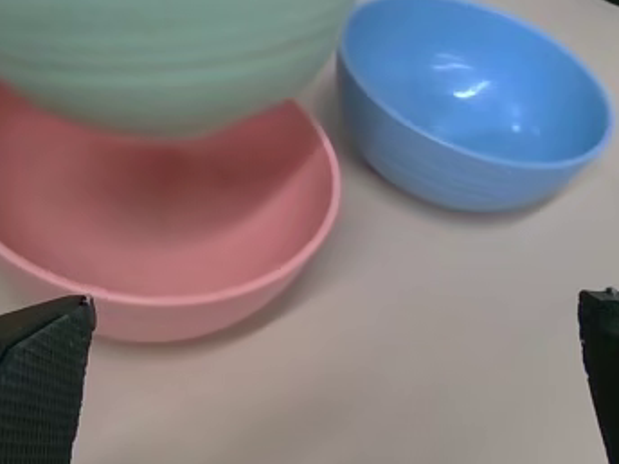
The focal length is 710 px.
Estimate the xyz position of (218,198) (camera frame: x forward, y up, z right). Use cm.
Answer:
(30.4, 1.4, -3.9)

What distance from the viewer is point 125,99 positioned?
0.202 meters

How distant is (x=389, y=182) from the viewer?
0.352 meters

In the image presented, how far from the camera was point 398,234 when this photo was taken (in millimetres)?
329

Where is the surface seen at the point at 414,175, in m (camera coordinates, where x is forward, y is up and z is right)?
(0.311, 0.025, 0.045)

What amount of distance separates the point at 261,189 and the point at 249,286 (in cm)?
8.3

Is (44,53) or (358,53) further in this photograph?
(358,53)

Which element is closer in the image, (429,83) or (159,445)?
(159,445)

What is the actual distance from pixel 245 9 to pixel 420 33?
20.6 cm

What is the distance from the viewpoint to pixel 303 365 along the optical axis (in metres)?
0.269

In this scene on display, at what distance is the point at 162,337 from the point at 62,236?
0.214ft

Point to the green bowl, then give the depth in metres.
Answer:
[157,9], 0.182 metres

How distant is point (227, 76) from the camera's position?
0.673 ft

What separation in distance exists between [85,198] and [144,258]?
37 millimetres

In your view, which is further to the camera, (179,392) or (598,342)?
(179,392)

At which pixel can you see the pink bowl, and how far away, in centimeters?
(157,232), 28.7 centimeters

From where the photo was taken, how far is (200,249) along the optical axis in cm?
28.8

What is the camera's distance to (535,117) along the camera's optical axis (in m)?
0.390

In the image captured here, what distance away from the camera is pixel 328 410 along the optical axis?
0.259 meters
